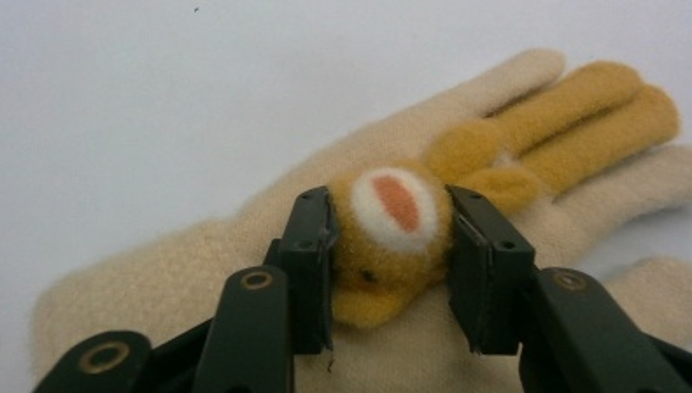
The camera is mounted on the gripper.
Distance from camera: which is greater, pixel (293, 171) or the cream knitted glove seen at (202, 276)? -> pixel (293, 171)
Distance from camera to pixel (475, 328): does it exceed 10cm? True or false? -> false
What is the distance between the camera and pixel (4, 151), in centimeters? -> 13.5cm
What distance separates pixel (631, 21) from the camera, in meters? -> 0.166m
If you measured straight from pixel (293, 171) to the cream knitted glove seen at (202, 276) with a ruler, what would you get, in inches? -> 2.0in
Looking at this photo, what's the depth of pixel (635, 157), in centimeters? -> 11.9cm
